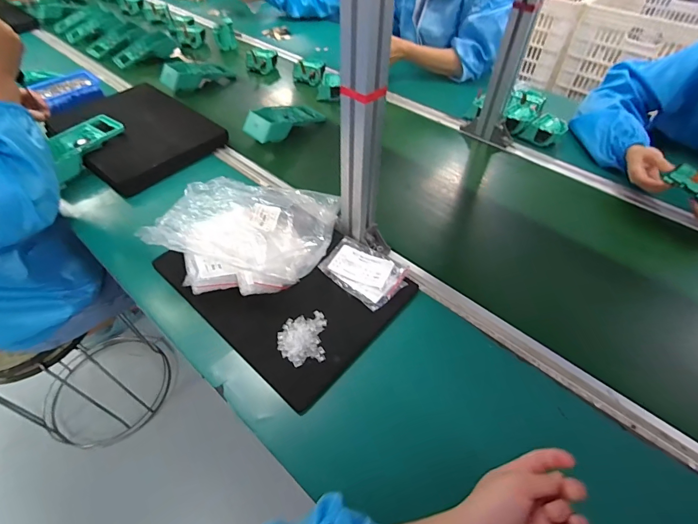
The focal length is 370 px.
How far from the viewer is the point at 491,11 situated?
929mm

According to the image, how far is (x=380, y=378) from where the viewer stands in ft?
1.542

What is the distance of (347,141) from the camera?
1.610 ft

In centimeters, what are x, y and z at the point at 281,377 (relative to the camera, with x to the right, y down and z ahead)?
(-8.7, 14.8, 47.5)

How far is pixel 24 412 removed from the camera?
3.572 feet

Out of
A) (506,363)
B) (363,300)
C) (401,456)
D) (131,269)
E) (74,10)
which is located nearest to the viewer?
(401,456)

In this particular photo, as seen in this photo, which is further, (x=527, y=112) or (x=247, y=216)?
(x=527, y=112)

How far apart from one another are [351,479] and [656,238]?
662mm

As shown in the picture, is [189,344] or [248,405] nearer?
[248,405]

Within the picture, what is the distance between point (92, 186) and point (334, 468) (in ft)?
2.447

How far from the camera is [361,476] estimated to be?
16.09 inches

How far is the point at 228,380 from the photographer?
47.5cm

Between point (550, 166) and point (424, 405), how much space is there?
23.68 inches

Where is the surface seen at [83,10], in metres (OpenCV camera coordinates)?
(-0.921, -0.872, 1.279)

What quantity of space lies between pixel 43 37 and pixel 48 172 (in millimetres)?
966

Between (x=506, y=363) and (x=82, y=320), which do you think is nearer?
(x=506, y=363)

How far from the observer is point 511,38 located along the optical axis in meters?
0.696

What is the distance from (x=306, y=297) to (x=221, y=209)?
19.6 cm

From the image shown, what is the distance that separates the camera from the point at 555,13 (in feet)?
4.375

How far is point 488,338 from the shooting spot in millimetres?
512

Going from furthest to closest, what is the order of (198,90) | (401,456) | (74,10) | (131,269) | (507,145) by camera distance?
(74,10) > (198,90) > (507,145) > (131,269) > (401,456)

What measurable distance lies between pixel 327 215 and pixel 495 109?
44.9 centimetres

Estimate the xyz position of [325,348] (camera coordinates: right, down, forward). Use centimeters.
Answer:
(-3.2, 11.6, 49.5)
